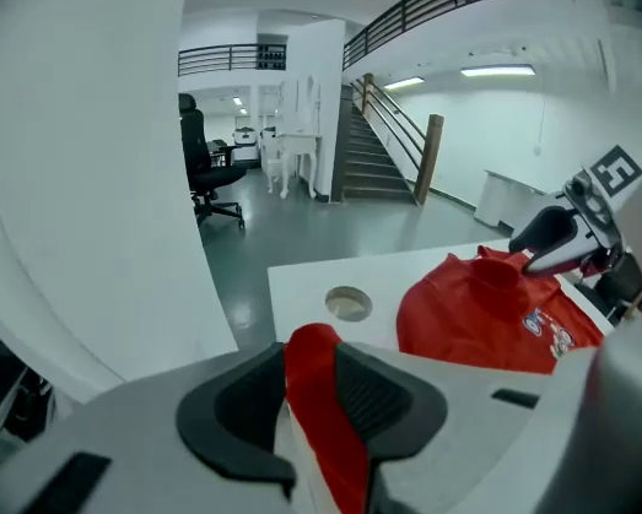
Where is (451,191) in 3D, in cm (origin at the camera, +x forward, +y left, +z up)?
(316.5, -256.8, 126.8)

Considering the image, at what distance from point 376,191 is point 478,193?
6.644 feet

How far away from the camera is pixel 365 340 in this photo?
18.8 cm

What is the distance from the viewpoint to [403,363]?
0.069 m

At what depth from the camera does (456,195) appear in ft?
10.122

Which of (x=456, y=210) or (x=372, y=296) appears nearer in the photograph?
(x=372, y=296)

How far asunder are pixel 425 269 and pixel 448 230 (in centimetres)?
210.0

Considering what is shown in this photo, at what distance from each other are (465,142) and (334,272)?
4.093 metres

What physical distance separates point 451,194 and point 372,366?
421.9cm

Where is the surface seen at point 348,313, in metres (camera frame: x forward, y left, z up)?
(0.218, -0.033, -0.068)

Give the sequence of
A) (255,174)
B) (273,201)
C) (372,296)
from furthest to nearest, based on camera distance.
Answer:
1. (255,174)
2. (273,201)
3. (372,296)

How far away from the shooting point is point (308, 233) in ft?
4.983

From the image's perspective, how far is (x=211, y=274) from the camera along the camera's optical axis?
1003mm

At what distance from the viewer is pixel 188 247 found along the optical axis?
23.6 centimetres

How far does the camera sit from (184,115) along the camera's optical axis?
3.521 feet

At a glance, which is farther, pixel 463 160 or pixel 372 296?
pixel 463 160

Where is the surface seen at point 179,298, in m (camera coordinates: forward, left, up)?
(0.201, 0.182, -0.055)

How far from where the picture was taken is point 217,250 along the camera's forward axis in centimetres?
119.0

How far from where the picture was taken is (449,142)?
2911mm

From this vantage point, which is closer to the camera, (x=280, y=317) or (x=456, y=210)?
(x=280, y=317)

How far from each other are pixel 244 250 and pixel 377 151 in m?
2.953

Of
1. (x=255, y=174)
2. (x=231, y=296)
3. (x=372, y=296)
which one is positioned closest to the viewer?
(x=372, y=296)

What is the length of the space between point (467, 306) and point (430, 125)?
2915mm
